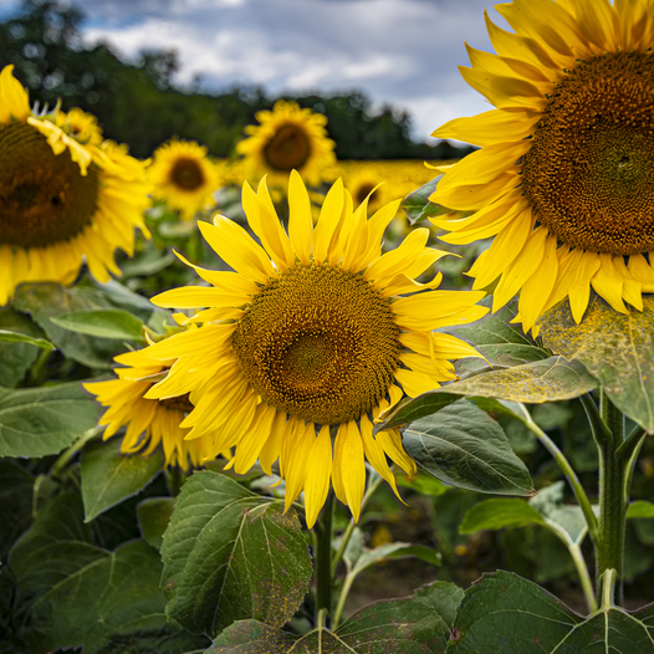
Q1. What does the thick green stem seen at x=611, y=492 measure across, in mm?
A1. 17 mm

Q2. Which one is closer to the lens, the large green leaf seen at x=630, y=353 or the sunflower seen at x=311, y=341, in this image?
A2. the large green leaf

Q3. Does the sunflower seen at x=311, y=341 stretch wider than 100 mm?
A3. yes

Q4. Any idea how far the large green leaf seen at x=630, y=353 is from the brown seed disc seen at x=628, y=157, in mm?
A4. 134 mm

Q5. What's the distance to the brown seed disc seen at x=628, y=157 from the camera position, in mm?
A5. 508 mm

